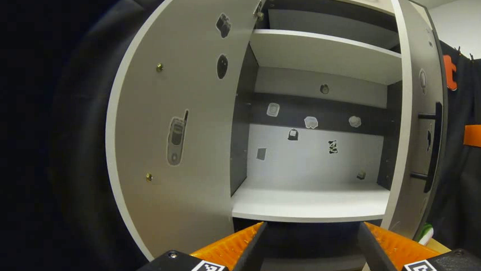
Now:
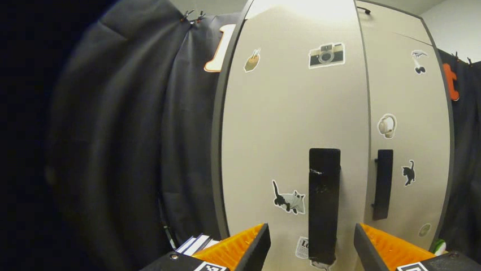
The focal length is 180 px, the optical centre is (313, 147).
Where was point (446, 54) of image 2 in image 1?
[448, 46]
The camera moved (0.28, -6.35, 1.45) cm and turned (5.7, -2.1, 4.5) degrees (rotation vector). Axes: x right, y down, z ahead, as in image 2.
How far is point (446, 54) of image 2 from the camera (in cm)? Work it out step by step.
In image 1: (448, 46)
Lens distortion: too large to triangulate
Depth: about 78.0 cm
